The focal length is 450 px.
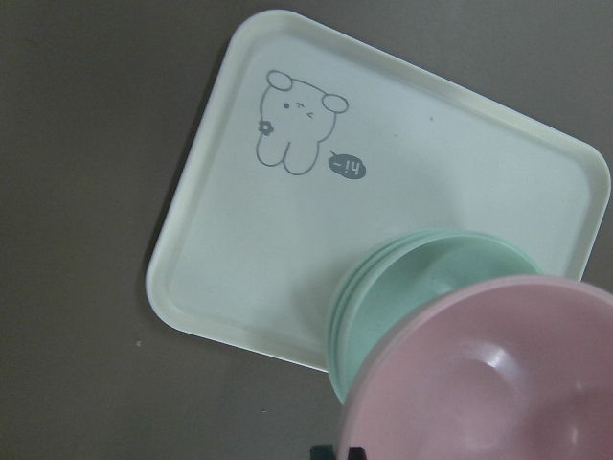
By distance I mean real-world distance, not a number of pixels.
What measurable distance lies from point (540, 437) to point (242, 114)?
0.819 feet

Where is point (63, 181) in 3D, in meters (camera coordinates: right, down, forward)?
(-0.154, -0.032, 0.283)

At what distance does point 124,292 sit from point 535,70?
0.340 m

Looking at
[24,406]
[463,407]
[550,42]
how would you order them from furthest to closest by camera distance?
[550,42]
[24,406]
[463,407]

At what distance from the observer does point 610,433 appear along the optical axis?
0.195 meters

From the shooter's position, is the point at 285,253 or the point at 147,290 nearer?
the point at 147,290

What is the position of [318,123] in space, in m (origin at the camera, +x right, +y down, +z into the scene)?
(0.008, -0.076, 0.310)

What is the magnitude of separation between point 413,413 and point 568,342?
0.075m

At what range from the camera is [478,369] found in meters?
0.207

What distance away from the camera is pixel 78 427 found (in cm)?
29.4

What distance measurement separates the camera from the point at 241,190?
11.93 inches

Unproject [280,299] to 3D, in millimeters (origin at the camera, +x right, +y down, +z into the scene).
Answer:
(-19, 47, 313)

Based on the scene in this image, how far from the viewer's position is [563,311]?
0.191m

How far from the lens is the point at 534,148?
13.46 inches

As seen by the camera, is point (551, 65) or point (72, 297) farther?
point (551, 65)

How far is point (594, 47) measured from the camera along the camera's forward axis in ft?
1.138

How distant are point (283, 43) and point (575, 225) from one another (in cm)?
26.5

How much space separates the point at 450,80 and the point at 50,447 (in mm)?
375

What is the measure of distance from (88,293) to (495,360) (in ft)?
0.805

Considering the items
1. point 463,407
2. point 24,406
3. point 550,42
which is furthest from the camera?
point 550,42

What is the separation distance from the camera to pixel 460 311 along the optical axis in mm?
195

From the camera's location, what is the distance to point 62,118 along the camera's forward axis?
0.918 feet
